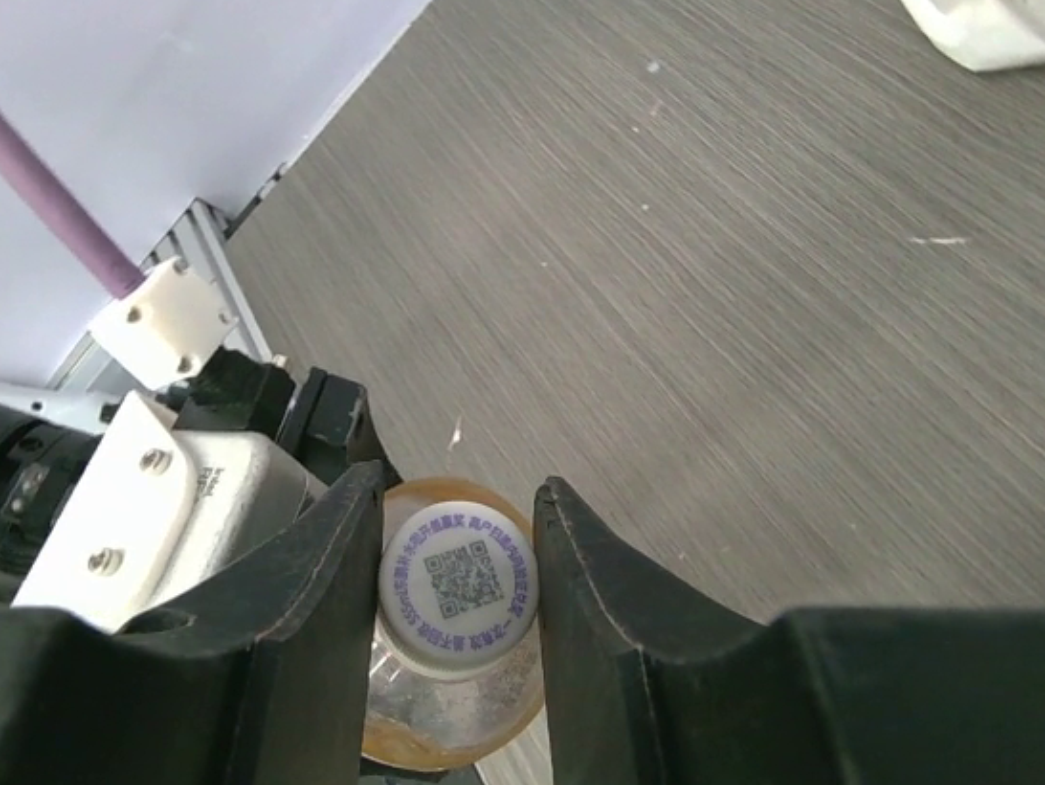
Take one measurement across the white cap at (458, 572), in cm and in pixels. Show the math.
Actual span ≈ 3.0 cm
Opposite edges: (458, 502), (458, 674)
Span in the image = 674 - 502 = 172 px
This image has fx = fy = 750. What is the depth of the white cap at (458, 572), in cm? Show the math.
Depth = focal length · actual span / span in the image = 750 · 3.0 / 172 = 13.1 cm
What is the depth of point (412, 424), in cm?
51.7
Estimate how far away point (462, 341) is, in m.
0.509
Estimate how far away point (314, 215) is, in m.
0.622
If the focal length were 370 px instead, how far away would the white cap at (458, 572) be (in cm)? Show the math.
Depth = focal length · actual span / span in the image = 370 · 3.0 / 172 = 6.5 cm
